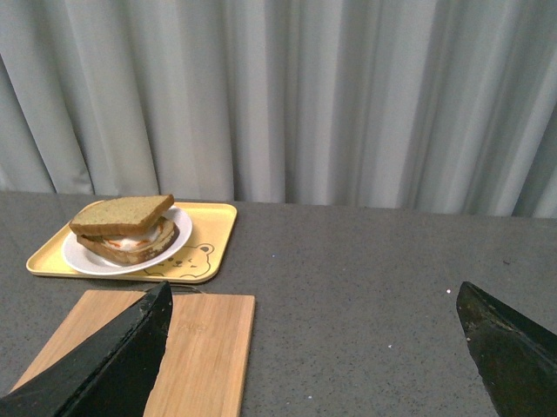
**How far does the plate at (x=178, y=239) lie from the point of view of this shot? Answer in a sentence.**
Seen from the camera, the plate at (x=178, y=239) lies at a depth of 21.7 inches.

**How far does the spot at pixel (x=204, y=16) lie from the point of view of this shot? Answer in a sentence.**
Seen from the camera, the spot at pixel (x=204, y=16) lies at a depth of 22.2 inches.

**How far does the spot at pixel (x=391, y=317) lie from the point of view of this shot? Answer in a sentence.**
Seen from the camera, the spot at pixel (x=391, y=317) lies at a depth of 18.0 inches.

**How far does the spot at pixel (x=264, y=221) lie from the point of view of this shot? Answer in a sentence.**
Seen from the camera, the spot at pixel (x=264, y=221) lies at a depth of 26.6 inches.

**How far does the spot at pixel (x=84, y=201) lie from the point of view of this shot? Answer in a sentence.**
Seen from the camera, the spot at pixel (x=84, y=201) lies at a depth of 29.6 inches.

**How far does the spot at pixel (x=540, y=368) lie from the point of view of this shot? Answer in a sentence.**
Seen from the camera, the spot at pixel (x=540, y=368) lies at a depth of 2.8 inches.

